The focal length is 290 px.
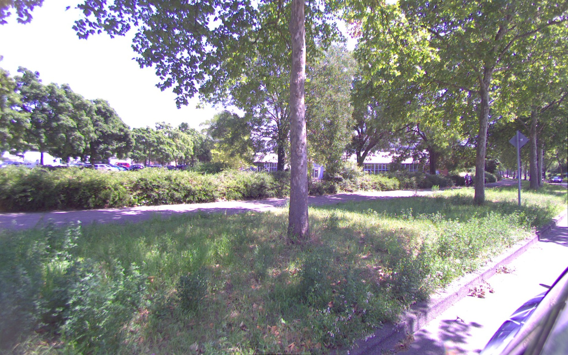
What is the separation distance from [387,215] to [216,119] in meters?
14.8

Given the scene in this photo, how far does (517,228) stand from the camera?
275 inches

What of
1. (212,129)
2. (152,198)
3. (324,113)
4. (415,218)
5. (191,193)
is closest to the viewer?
(415,218)

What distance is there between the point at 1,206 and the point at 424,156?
132 feet

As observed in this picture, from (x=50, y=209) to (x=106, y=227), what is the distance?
15.0 ft

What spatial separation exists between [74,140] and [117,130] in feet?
26.7

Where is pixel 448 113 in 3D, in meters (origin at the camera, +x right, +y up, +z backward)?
(9.53, 3.30, -16.65)

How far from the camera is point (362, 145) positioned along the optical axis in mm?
33465

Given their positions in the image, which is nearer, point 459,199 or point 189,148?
point 459,199

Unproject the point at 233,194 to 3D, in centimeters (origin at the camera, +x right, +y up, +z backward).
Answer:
(-211, -90, -1322)

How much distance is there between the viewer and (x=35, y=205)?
8946 mm

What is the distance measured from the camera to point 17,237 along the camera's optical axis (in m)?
4.96

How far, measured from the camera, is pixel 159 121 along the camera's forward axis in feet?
211

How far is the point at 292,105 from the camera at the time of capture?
5609 mm

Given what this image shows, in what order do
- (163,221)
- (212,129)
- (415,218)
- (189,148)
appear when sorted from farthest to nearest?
(189,148)
(212,129)
(415,218)
(163,221)

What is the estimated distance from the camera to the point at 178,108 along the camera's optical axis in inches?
287

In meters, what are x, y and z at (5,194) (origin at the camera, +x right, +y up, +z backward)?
(-8.13, -0.57, -8.68)

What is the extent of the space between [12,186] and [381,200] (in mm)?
13669

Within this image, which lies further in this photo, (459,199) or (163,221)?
(459,199)

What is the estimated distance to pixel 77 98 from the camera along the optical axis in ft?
95.4

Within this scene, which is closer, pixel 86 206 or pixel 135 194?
pixel 86 206

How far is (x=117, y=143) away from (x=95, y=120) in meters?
3.73

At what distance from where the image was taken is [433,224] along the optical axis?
691 cm
